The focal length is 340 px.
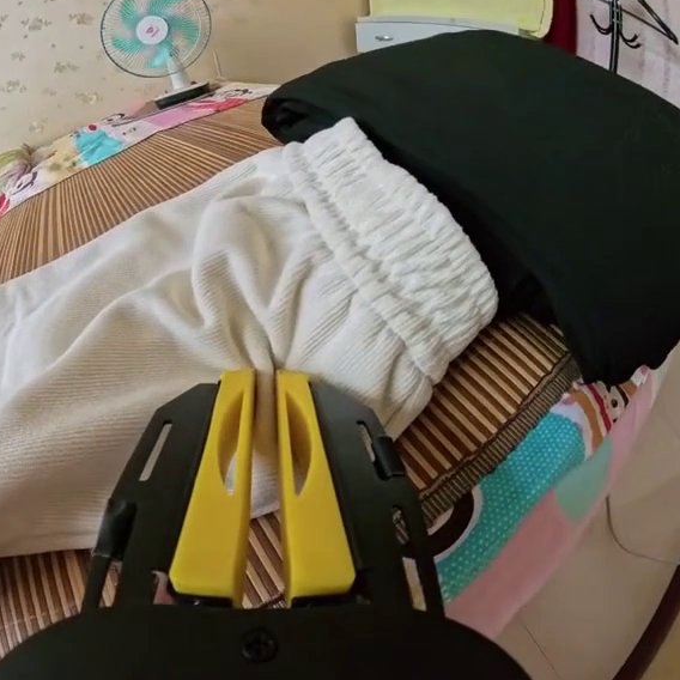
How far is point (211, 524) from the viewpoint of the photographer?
6.1cm

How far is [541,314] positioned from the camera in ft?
0.684

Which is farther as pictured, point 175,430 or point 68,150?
point 68,150

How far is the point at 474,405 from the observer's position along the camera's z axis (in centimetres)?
18.0

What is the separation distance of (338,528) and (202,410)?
2.11 inches

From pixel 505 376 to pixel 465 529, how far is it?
0.093m

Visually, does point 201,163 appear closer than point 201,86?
Yes

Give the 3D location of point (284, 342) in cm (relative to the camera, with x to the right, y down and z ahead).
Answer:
(-2.4, 0.1, 14.5)

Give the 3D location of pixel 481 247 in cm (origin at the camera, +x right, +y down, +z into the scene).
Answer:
(8.5, -5.5, 19.2)

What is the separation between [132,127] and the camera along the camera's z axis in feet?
2.579

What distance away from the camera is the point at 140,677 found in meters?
0.027

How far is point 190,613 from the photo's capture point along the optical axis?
39 millimetres

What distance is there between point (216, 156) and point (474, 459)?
50.9 centimetres

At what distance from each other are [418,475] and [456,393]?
0.054m

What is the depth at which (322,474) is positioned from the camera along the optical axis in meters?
0.079

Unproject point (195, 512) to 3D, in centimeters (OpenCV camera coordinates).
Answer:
(-3.1, 3.8, 6.3)

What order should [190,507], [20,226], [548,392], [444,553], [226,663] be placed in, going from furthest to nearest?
1. [20,226]
2. [548,392]
3. [444,553]
4. [190,507]
5. [226,663]

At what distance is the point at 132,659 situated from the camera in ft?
0.095

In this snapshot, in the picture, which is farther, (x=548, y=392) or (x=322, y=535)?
(x=548, y=392)

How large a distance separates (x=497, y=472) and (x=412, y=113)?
0.719ft

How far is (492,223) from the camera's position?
18.0 cm

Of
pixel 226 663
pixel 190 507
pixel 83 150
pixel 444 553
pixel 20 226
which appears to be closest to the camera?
pixel 226 663
